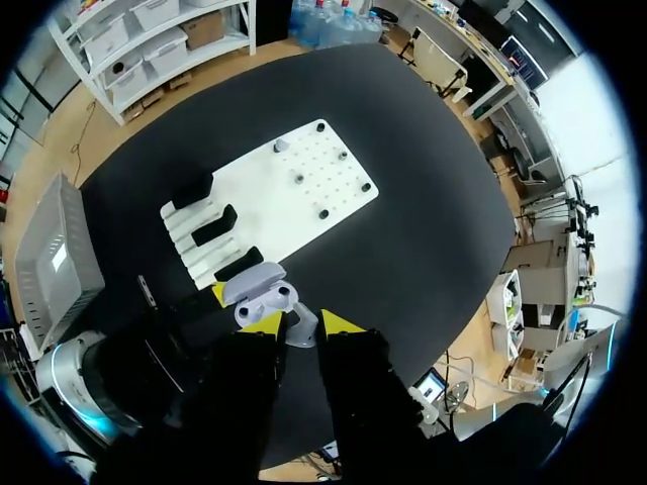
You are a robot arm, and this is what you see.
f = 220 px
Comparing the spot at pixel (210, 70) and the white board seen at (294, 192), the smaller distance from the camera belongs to the white board seen at (294, 192).
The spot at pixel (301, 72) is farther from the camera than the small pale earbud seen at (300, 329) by 9.2 inches.
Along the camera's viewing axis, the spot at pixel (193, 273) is 9.9 inches out.
